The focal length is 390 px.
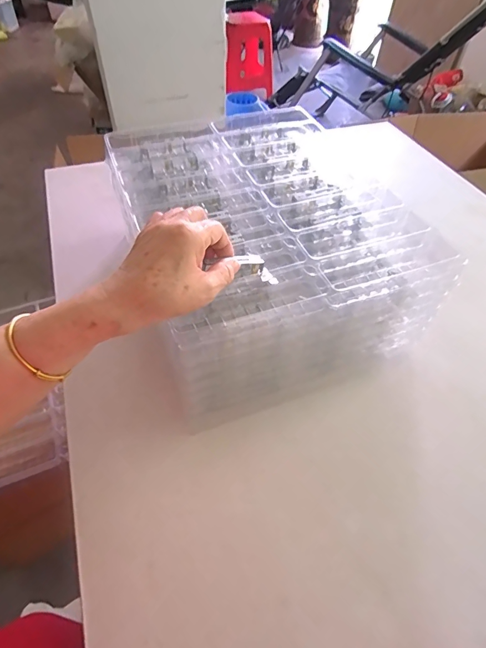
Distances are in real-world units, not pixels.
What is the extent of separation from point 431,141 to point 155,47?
157.3 centimetres

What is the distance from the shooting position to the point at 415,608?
375 millimetres

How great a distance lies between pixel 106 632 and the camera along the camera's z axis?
1.165ft

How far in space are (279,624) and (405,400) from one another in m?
0.299

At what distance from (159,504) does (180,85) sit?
6.638 feet

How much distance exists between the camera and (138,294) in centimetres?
32.0

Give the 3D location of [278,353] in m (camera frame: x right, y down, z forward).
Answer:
(0.039, 0.033, 0.430)

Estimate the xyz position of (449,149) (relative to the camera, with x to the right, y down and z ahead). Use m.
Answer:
(1.210, -1.024, 2.275)

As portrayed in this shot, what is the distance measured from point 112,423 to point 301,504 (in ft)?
0.791

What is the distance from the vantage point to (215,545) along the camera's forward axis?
0.410m

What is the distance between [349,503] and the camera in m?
0.431

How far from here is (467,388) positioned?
0.529 meters

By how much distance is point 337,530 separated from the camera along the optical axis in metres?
0.413

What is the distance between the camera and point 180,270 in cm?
32.7

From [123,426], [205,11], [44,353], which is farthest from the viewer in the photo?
[205,11]

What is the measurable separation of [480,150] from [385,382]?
237.4cm

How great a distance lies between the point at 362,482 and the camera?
44.7 centimetres

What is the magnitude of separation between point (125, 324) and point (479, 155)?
8.751ft

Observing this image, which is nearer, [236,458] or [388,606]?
[388,606]

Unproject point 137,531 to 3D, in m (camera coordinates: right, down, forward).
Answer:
(-0.112, 0.221, 0.412)

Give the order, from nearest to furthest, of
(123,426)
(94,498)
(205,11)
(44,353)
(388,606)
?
(44,353) → (388,606) → (94,498) → (123,426) → (205,11)

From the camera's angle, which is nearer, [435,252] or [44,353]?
[44,353]

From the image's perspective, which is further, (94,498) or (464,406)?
(464,406)
